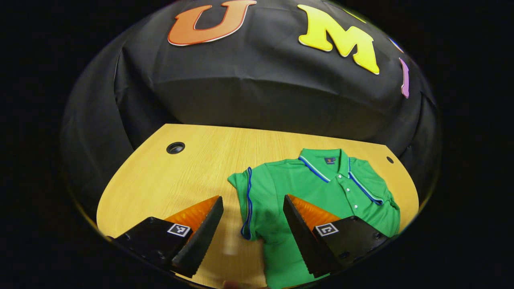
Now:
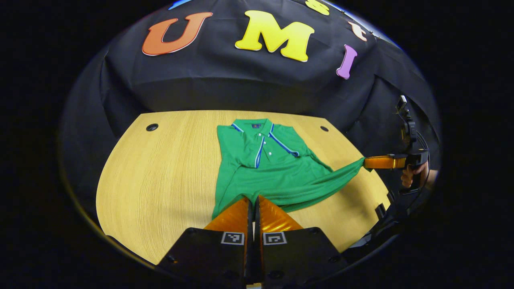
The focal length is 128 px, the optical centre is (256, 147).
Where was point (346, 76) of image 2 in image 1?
[407, 95]
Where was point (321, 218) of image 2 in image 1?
out of view
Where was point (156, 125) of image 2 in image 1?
[183, 145]
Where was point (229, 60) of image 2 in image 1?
[293, 59]
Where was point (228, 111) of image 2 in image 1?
[287, 133]
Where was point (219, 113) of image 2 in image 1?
[276, 136]
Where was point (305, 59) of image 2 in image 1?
[377, 71]
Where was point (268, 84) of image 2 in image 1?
[341, 100]
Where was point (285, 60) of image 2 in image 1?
[359, 69]
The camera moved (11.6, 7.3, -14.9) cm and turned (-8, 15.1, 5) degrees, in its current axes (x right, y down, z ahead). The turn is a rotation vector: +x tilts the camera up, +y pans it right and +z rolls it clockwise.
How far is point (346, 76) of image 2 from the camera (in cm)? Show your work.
Same point in image 1: (407, 95)
Lens distortion: too large to triangulate
Depth by eye ~ 48.8 cm
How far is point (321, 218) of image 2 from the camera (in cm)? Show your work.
Same point in image 1: out of view, so can't triangulate
Depth by eye ~ 23.2 cm
